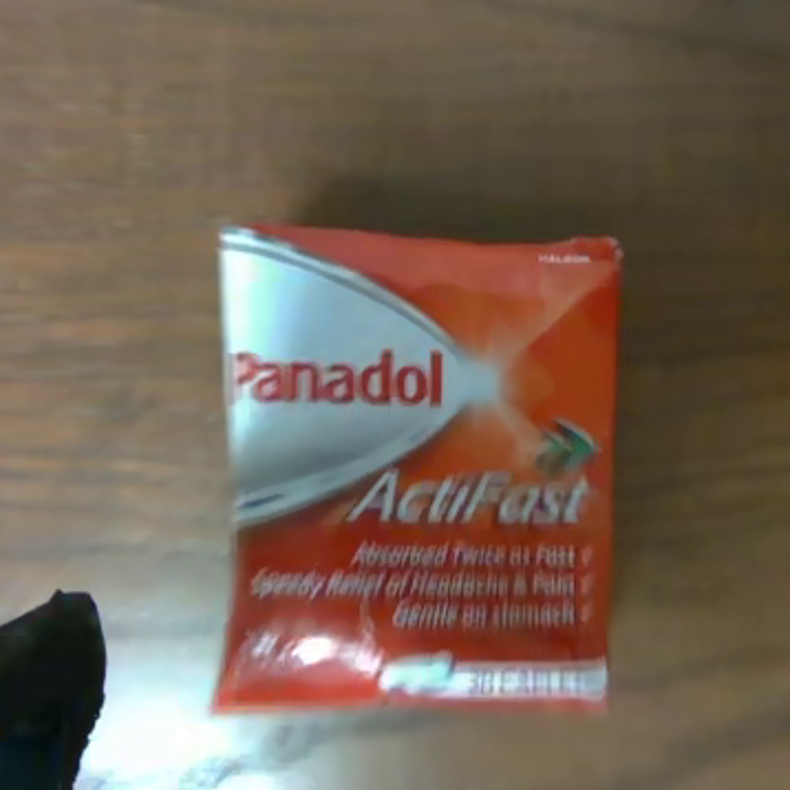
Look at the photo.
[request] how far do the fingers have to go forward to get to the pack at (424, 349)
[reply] 4.1 centimetres
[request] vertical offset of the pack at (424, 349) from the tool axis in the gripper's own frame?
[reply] up: 2.8 centimetres
